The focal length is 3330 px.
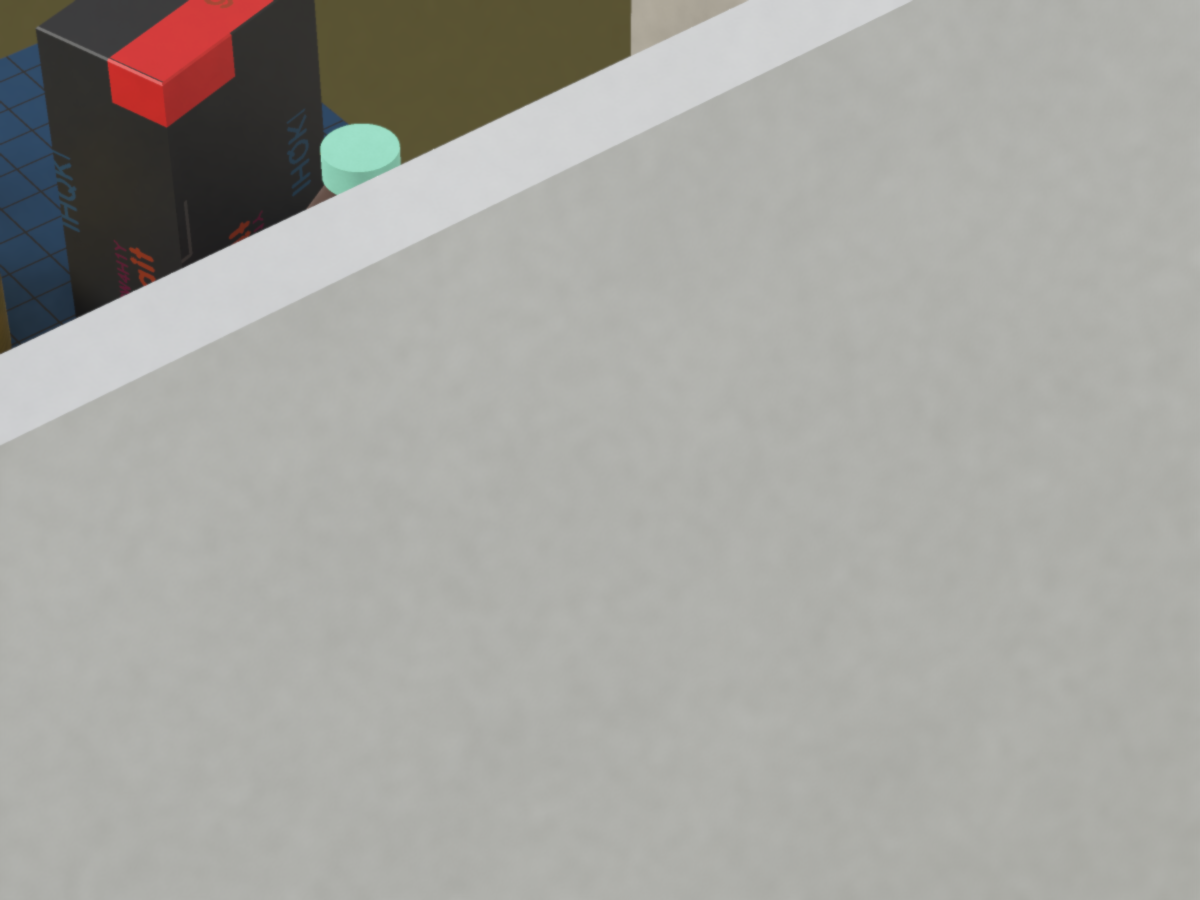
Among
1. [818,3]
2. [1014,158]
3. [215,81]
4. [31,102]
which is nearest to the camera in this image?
[818,3]

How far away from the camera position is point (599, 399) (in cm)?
65.7

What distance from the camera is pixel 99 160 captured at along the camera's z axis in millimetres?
1343

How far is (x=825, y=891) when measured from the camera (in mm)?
828

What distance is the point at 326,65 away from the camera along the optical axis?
2.820 metres

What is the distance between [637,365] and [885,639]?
14.8cm

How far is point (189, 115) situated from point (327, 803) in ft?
2.232

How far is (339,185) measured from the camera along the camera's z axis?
125.5 cm

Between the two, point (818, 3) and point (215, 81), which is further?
point (215, 81)

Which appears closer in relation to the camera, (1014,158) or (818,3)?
(818,3)

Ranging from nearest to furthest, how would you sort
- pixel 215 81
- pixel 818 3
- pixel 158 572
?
pixel 158 572
pixel 818 3
pixel 215 81

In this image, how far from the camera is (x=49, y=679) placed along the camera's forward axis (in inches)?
23.51

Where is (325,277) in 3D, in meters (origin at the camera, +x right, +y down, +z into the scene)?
(-0.049, -0.031, 0.589)

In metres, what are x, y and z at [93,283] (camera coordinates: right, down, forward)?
(-0.212, -0.070, 1.397)

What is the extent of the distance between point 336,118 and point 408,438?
0.931m

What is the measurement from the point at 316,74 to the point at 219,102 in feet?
0.207

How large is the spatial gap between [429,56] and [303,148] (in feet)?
4.771

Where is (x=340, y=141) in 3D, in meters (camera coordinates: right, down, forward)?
(-0.098, -0.117, 1.262)

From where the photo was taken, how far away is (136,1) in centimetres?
133.0

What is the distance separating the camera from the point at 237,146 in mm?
1350

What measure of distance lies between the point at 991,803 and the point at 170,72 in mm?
564

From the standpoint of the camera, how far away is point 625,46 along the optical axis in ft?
9.320

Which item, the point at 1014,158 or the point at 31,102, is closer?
the point at 1014,158
